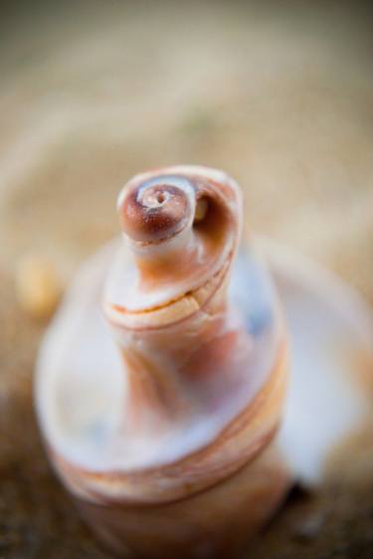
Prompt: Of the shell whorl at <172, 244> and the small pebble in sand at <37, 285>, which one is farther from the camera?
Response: The small pebble in sand is further away.

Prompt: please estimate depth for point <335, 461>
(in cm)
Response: I'd estimate 7.3 centimeters.

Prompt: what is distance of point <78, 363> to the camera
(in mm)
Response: 71 millimeters.

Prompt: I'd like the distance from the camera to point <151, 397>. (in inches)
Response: Estimated at 2.3 inches.

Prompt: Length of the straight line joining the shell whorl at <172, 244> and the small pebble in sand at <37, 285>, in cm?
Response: Estimated: 3.7 centimeters.

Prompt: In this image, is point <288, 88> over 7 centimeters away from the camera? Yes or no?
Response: Yes.

